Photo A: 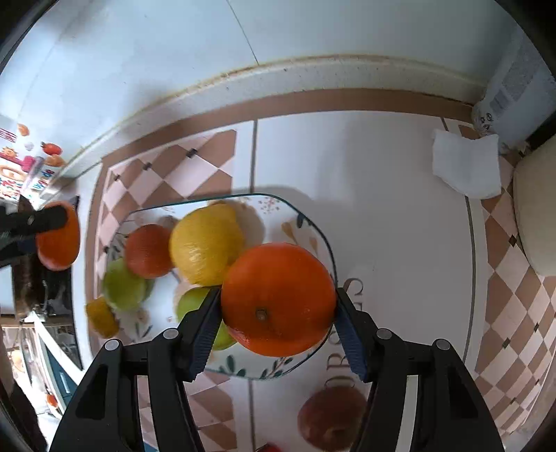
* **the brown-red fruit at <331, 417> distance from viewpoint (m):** 0.115
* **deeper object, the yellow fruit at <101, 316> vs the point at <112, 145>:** point at <112, 145>
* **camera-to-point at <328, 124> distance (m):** 0.204
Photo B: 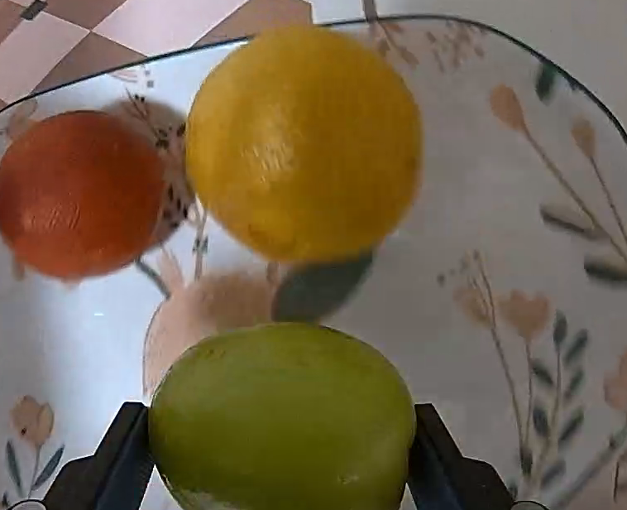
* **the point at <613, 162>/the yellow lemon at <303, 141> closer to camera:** yellow lemon at <303, 141>
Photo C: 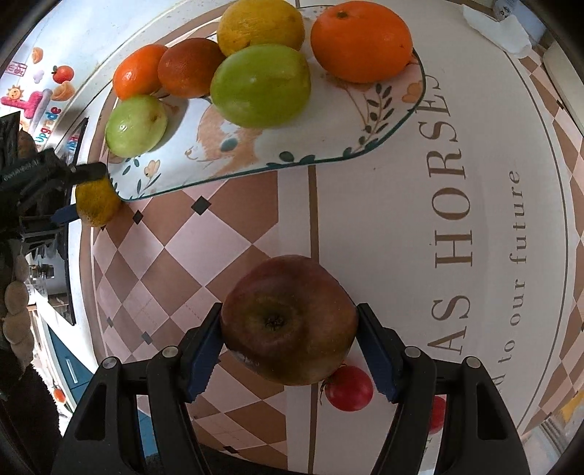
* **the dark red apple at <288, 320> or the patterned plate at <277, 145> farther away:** patterned plate
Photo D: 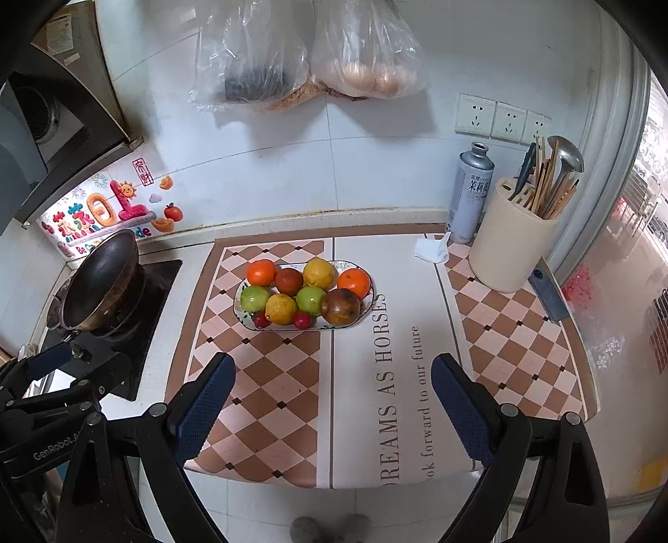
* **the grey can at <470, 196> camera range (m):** 0.474
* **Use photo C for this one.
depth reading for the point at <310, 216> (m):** 0.137
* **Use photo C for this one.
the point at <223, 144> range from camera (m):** 0.144
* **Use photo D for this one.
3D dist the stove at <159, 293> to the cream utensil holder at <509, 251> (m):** 0.821
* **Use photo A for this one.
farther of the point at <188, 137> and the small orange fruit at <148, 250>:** point at <188, 137>
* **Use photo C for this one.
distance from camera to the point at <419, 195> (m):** 0.119
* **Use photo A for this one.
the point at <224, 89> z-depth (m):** 0.209
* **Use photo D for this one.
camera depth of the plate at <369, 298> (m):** 0.483
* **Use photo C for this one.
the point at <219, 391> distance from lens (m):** 0.159
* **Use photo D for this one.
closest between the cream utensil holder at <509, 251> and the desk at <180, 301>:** cream utensil holder
